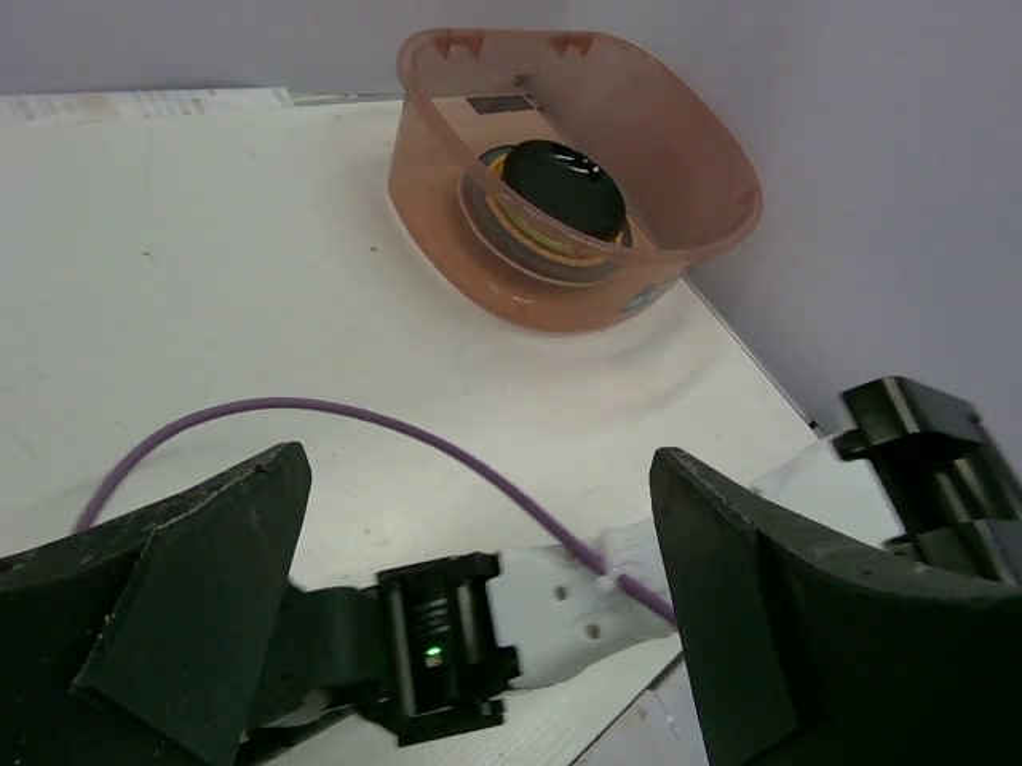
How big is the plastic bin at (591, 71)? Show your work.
Actual span ~ 41.7 cm
Opposite edges: (390, 177), (759, 186)
Span in pixels = sqrt((759 - 390)**2 + (186 - 177)**2) = 369 px
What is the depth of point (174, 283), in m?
0.53
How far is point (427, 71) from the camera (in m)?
0.63
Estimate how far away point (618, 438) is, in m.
0.64
